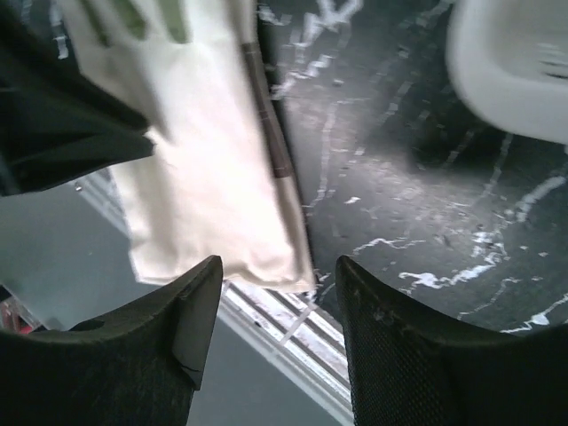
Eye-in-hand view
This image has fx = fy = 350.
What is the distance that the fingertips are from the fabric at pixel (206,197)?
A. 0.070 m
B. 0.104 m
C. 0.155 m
B. 0.104 m
